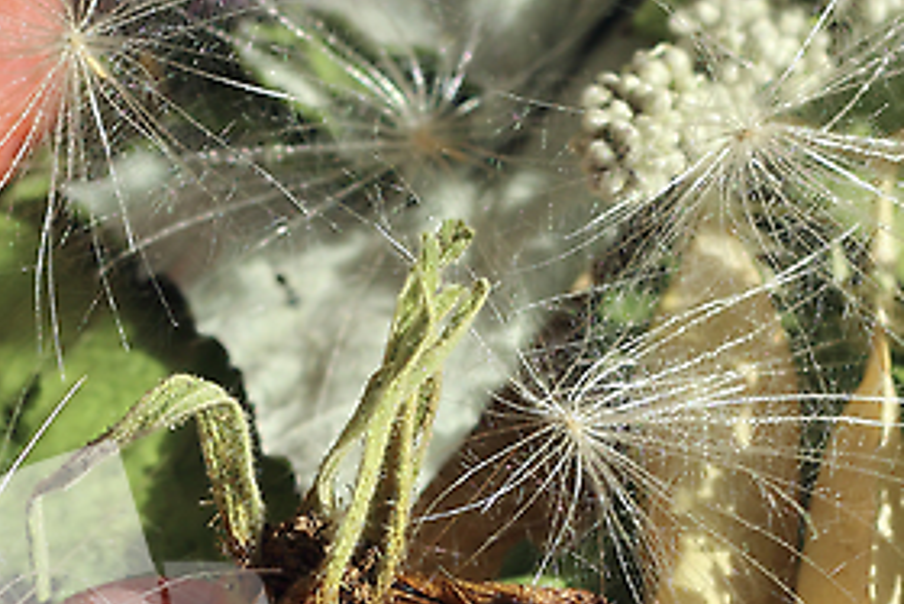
how far apart the small white flower cluster @ column 702, row 85 and the green stem @ column 392, row 424
Give it in cm. Round it. Number only. 3
